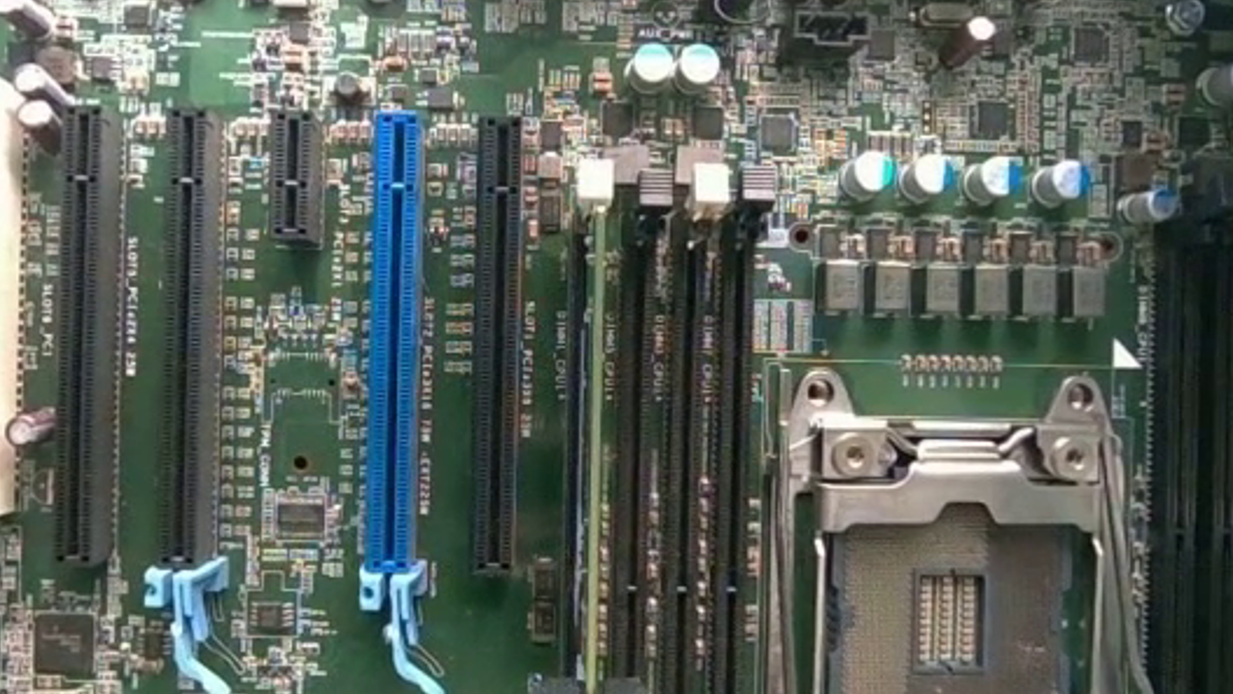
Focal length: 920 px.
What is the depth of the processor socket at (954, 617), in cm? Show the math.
Real span ≈ 7.7 cm
Edge pixels: (771, 614), (1135, 621)
Apparent span = sqrt((1135 - 771)^2 + (621 - 614)^2) = 364 px
Distance = focal length * real span / apparent span = 920 * 7.7 / 364 = 19.5 cm
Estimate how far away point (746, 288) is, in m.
0.19
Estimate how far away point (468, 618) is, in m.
0.19
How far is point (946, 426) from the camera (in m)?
0.19
